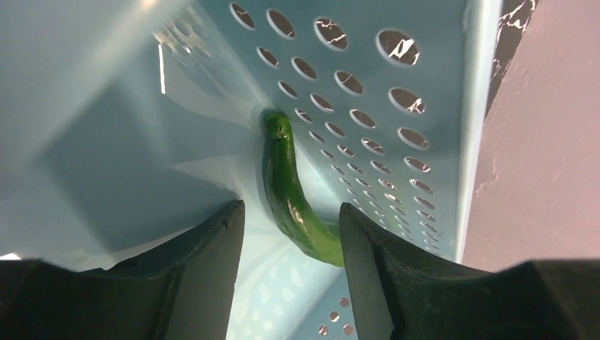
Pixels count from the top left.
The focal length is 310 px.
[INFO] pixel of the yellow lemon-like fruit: Can't see any yellow lemon-like fruit
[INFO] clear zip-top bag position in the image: Not in the image
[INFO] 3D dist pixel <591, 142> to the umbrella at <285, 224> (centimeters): Not in frame
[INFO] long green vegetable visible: Yes
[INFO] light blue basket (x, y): <354, 49>
